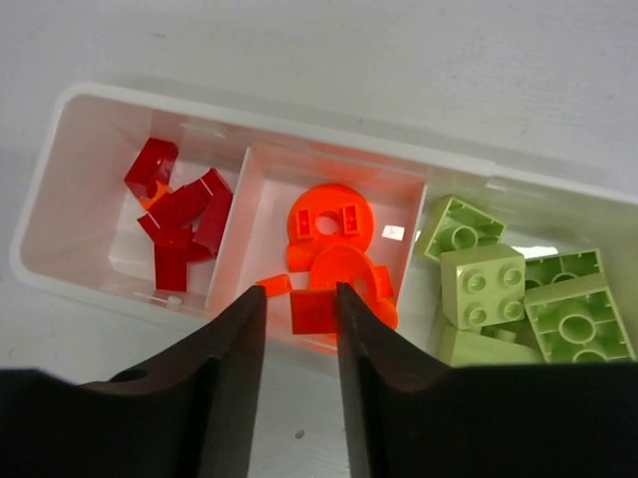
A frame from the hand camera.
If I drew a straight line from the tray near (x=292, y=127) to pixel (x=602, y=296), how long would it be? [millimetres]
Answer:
145 millimeters
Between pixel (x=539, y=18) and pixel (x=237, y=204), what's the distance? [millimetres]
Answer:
200 millimeters
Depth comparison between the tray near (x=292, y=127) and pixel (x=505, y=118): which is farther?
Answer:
pixel (x=505, y=118)
